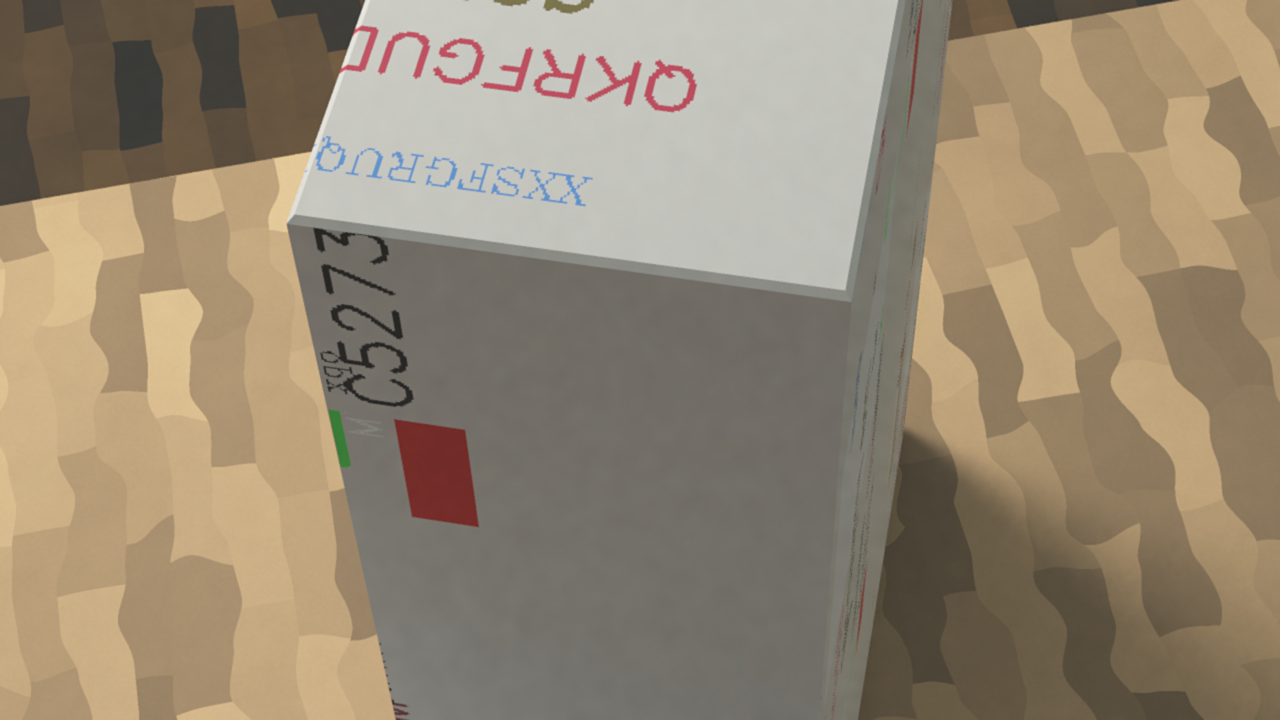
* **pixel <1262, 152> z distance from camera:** 653 mm
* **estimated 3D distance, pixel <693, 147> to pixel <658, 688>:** 93 mm
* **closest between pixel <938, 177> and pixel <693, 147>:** pixel <693, 147>
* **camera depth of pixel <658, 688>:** 332 mm
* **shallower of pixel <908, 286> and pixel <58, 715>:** pixel <908, 286>
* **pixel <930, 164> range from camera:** 496 mm
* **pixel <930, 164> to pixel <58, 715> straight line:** 236 mm
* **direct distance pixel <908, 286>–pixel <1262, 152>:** 226 mm
